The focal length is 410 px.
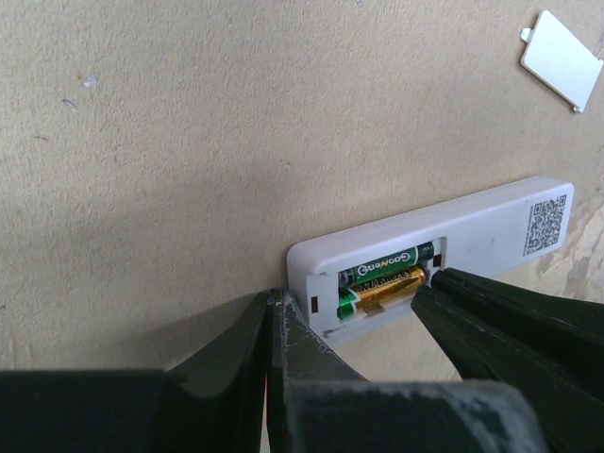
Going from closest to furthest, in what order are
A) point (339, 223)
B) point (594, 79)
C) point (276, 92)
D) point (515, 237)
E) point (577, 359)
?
1. point (577, 359)
2. point (276, 92)
3. point (339, 223)
4. point (515, 237)
5. point (594, 79)

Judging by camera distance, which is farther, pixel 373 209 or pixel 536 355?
pixel 373 209

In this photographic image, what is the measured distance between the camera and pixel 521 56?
0.181 metres

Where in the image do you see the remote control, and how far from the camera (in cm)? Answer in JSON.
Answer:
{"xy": [485, 227], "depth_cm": 16.9}

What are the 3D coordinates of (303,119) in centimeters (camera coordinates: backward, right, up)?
(-13.7, 0.0, 3.6)

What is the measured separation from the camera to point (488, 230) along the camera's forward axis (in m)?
0.171

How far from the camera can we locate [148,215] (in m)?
0.121

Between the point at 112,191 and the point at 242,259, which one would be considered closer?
the point at 112,191

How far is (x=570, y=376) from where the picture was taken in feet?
0.356

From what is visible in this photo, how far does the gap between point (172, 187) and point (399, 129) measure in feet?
0.294

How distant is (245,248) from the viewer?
0.141 m

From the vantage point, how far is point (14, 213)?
104 mm

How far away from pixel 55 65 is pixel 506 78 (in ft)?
0.571

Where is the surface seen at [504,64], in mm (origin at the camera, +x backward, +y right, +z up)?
(-177, 88, 71)

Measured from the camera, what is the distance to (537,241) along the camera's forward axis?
0.193 meters

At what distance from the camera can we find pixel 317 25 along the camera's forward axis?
0.130m

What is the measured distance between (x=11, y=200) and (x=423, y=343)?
0.610ft

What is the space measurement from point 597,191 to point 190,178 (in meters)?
0.252
